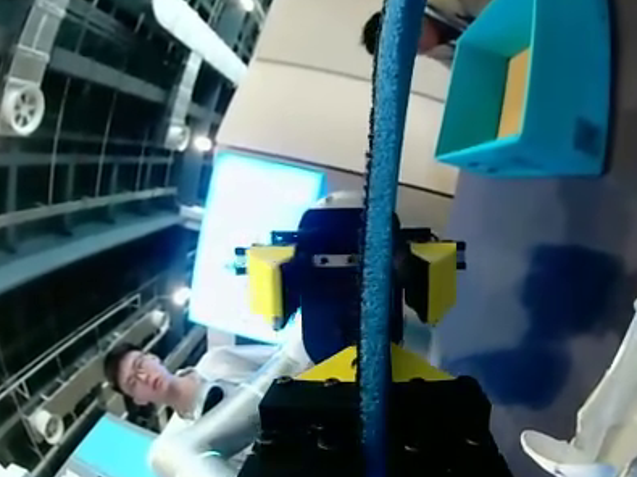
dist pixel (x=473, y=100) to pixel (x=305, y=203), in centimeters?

I'd say 129.2 cm.

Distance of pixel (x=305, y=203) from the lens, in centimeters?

That's 186.8 cm.

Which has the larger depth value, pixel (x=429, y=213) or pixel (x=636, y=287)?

It would be pixel (x=429, y=213).

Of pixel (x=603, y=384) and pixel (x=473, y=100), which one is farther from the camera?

Pixel (x=473, y=100) lies farther out.

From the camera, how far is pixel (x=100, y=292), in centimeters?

475.0 cm.

